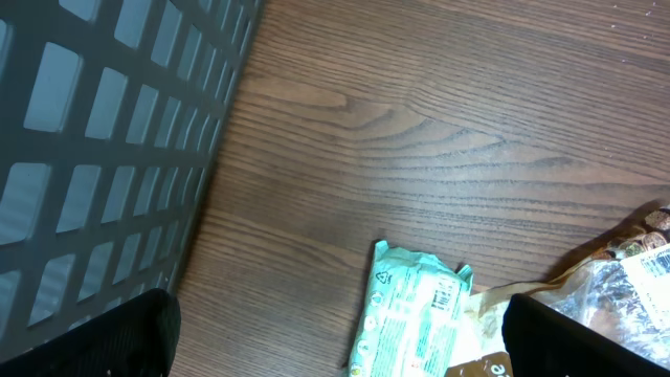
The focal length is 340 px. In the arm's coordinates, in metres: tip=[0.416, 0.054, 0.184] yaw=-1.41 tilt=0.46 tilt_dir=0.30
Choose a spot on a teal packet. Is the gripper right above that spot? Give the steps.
Teal packet: pixel (417, 293)
Spot straight below the gripper: (349, 230)
Error right in the picture ≈ 0.052 m
Error up in the picture ≈ -0.045 m
Picture right, in the arm's axes = (cos(yaw), sin(yaw)) = (cos(-1.41), sin(-1.41)) = (0.160, -0.987)
Picture up, in the arm's axes = (-sin(yaw), cos(yaw)) = (0.987, 0.160)
Move = error right × picture right + error up × picture up = 0.052 × (0.160, -0.987) + (-0.045) × (0.987, 0.160) = (-0.036, -0.059) m
Goal = tip + move = (0.416, 0.054) + (-0.036, -0.059) = (0.380, -0.005) m
Length of the move = √((-0.036)² + (-0.059)²) = 0.069 m
Lined up (within 0.02 m)? 0.069 ≥ 0.02, so no
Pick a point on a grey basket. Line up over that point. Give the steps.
Grey basket: pixel (121, 68)
Spot straight below the gripper: (349, 230)
Error right in the picture ≈ -0.085 m
Error up in the picture ≈ 0.079 m
Picture right, in the arm's axes = (cos(yaw), sin(yaw)) = (cos(-1.41), sin(-1.41)) = (0.160, -0.987)
Picture up, in the arm's axes = (-sin(yaw), cos(yaw)) = (0.987, 0.160)
Move = error right × picture right + error up × picture up = -0.085 × (0.160, -0.987) + 0.079 × (0.987, 0.160) = (0.064, 0.097) m
Goal = tip + move = (0.416, 0.054) + (0.064, 0.097) = (0.480, 0.151) m
Length of the move = √(0.064² + 0.097²) = 0.116 m
Lined up already (within 0.02 m)? 0.116 ≥ 0.02, so no
